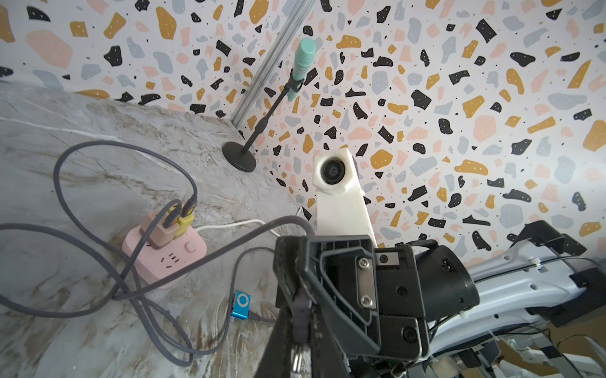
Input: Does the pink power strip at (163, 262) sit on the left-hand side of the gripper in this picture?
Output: Yep
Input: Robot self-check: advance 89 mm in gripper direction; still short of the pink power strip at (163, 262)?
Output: Yep
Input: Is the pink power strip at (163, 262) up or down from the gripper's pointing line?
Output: Down
